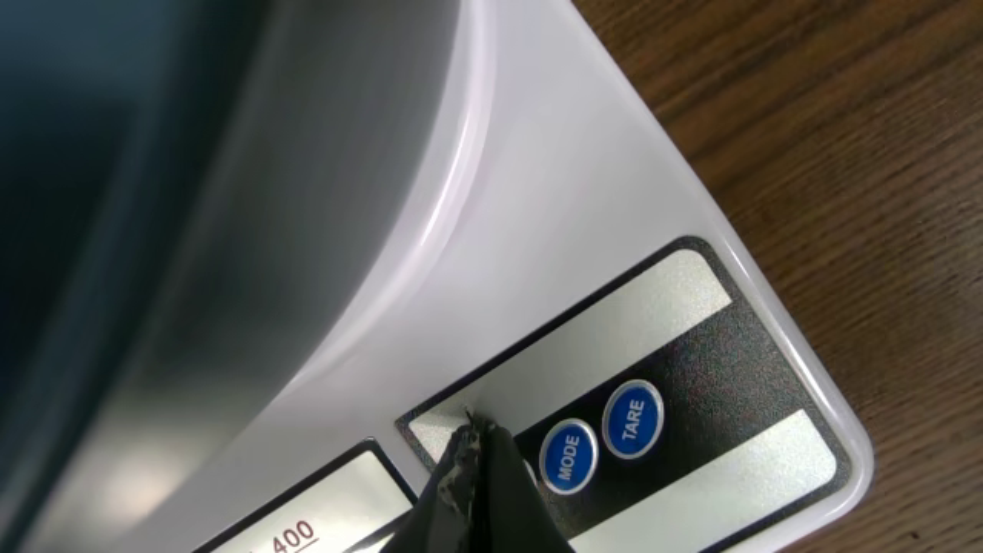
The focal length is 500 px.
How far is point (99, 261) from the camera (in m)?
0.10
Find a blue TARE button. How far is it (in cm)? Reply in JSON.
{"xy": [633, 412], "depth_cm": 9.4}
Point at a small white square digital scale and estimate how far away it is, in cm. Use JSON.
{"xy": [585, 321], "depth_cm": 9.3}
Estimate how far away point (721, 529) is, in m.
0.09
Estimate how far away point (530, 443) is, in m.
0.10
